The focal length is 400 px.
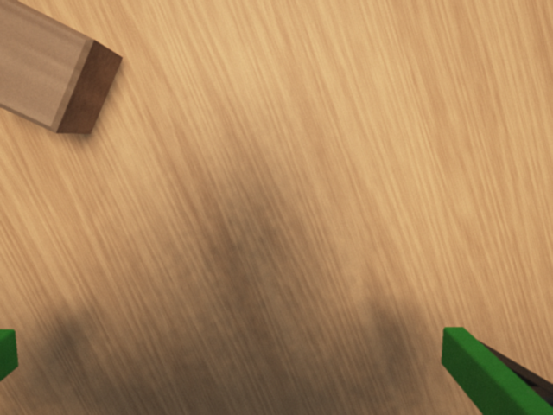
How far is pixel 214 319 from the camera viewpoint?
15.8cm

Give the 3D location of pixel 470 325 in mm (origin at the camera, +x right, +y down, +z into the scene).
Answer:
(80, 49, 166)

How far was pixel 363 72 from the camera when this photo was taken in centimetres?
14.5

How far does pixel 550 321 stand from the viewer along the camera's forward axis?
0.17 metres

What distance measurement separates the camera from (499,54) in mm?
148

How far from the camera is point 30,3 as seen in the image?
0.440 feet

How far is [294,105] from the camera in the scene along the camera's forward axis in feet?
0.48

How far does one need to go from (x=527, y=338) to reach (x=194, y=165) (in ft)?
0.51

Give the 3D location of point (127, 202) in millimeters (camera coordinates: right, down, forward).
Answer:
(-55, -2, 148)

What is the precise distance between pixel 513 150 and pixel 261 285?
110 mm

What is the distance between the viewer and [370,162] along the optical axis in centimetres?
15.1

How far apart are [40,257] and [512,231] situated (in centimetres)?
18.3

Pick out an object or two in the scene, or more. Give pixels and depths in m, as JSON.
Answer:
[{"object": "cube", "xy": [52, 71], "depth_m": 0.111}]

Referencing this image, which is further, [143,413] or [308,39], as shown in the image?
[143,413]

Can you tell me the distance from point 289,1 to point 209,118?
49 mm

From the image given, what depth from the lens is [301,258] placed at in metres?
0.16
